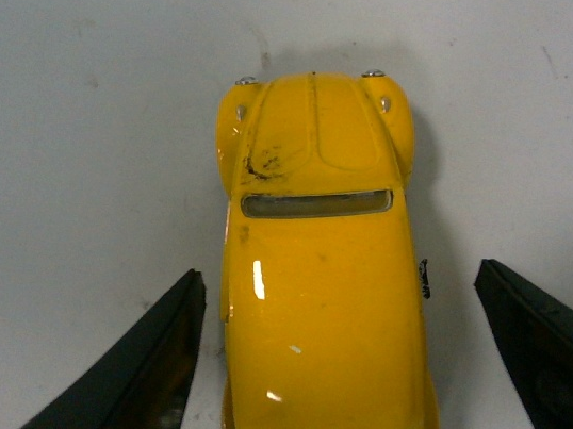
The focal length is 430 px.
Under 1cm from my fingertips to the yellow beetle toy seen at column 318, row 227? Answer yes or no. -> no
